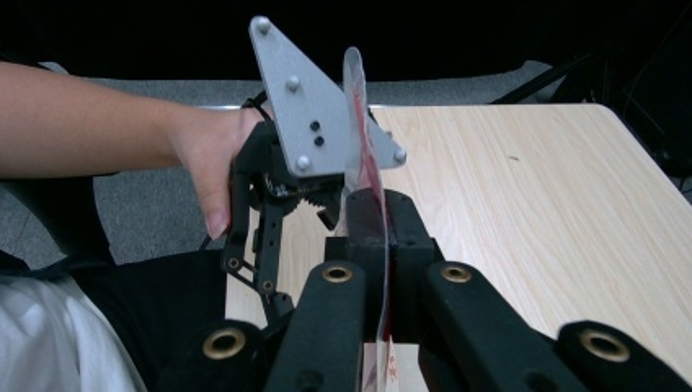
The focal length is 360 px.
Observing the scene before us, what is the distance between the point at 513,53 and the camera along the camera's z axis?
136.7cm

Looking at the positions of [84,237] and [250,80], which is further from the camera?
[250,80]

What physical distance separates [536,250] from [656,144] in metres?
1.341

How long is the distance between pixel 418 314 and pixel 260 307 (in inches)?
11.66

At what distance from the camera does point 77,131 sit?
265 mm

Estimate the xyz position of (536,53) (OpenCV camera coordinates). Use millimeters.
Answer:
(806, -602, 1490)

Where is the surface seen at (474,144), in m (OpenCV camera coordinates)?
(0.181, -0.072, 0.499)

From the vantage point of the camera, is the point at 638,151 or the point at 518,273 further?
the point at 638,151

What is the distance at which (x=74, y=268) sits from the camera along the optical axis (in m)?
0.401

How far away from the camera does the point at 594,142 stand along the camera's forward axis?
52.2 centimetres

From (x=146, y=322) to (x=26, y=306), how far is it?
105mm

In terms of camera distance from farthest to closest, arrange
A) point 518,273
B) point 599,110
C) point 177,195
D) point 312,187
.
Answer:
1. point 177,195
2. point 599,110
3. point 518,273
4. point 312,187

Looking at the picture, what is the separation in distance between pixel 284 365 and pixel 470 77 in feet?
5.037

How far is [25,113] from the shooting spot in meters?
0.259

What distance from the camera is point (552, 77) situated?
132.9cm

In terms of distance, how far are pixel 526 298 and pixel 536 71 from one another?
1463mm

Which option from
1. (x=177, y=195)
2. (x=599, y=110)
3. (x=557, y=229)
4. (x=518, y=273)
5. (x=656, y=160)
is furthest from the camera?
(x=656, y=160)

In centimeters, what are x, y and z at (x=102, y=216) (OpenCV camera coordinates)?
(-73.7, 6.3, 106.7)

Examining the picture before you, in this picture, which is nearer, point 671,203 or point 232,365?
point 232,365

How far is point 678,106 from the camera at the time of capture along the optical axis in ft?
3.993

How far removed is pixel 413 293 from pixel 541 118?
563mm

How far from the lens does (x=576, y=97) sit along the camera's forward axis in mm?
1402

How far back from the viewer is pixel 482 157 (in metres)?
0.485
